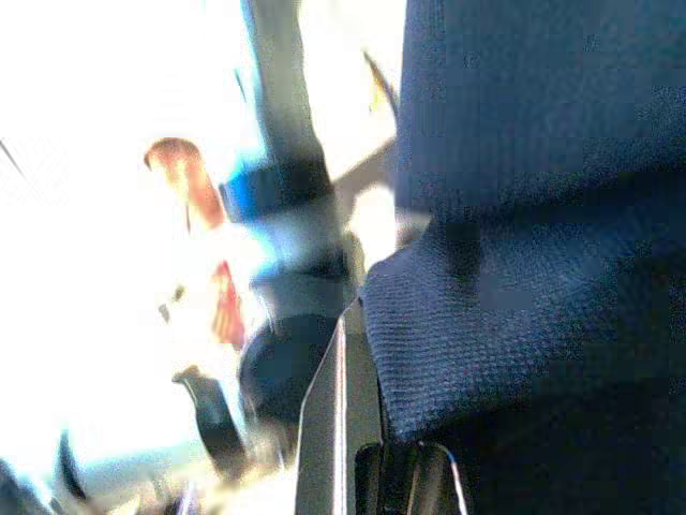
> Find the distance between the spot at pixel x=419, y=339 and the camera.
2.6 inches
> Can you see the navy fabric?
Yes
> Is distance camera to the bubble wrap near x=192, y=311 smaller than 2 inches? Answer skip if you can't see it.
skip
